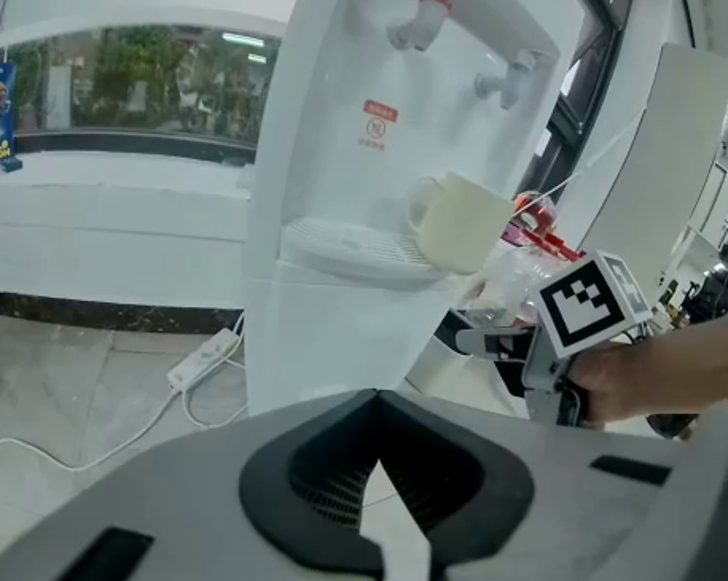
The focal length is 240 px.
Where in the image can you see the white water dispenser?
(333, 194)

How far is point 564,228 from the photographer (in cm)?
103.4

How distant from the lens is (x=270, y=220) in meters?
0.20

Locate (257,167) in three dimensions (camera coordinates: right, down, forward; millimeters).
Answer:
(-84, -94, 167)

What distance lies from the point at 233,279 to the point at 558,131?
1618mm

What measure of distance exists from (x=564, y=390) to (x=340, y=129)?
307 millimetres

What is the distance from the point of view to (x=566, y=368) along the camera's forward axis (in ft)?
0.53

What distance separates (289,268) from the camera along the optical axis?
22.8cm

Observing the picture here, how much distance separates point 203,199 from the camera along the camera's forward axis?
39.8 centimetres

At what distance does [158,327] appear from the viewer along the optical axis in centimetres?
52.1

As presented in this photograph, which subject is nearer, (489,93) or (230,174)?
(489,93)

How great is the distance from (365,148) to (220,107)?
716mm

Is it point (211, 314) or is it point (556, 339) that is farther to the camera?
point (211, 314)

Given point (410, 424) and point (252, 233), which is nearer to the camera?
point (410, 424)

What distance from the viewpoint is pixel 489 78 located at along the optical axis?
18.2cm

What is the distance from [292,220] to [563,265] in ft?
2.76

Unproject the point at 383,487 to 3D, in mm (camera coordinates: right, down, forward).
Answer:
(35, 425, 440)

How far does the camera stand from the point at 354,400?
9.9 cm
